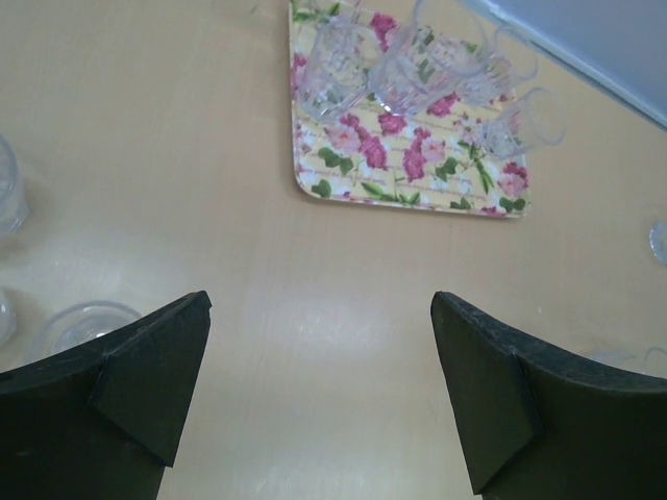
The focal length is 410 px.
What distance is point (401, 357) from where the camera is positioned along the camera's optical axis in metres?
0.38

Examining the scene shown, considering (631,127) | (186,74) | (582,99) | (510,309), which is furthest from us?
(631,127)

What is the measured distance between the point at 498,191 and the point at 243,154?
0.30m

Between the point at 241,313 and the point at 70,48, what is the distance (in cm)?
24.0

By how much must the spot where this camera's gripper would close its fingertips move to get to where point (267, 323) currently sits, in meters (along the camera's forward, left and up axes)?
(0.185, 0.051, -0.039)

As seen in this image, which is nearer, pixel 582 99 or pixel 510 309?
pixel 510 309

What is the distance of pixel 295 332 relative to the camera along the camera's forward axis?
1.124ft

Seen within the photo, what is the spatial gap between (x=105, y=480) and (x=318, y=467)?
278mm

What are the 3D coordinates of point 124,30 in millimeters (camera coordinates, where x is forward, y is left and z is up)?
(326, 171, 182)

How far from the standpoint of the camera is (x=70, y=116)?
11.73 inches

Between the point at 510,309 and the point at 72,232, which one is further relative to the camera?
the point at 510,309

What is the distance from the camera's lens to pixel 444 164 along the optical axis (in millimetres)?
446

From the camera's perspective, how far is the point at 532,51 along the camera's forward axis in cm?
56.5

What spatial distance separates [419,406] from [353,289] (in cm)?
12.7

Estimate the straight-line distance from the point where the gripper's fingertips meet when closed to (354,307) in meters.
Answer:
0.23

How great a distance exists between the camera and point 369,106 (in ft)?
1.37

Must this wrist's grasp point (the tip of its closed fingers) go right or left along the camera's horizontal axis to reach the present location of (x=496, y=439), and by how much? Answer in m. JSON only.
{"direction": "right", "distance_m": 0.043}

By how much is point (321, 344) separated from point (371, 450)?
4.05 inches

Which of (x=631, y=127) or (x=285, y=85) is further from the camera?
(x=631, y=127)

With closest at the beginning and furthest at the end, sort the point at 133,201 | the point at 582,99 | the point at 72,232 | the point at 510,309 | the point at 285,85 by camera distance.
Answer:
1. the point at 72,232
2. the point at 133,201
3. the point at 285,85
4. the point at 510,309
5. the point at 582,99

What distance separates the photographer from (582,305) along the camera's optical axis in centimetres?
51.1

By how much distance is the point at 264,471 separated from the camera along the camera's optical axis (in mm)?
312

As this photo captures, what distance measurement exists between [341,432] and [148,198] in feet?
0.81

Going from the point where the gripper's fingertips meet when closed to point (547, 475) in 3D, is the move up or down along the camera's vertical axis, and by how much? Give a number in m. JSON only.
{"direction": "down", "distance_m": 0.023}

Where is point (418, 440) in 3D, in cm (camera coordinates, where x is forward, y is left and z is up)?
(37.4, -7.6, -17.0)

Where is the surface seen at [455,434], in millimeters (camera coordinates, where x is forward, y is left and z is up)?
(393, -116, -174)

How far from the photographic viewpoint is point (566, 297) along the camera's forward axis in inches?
19.67
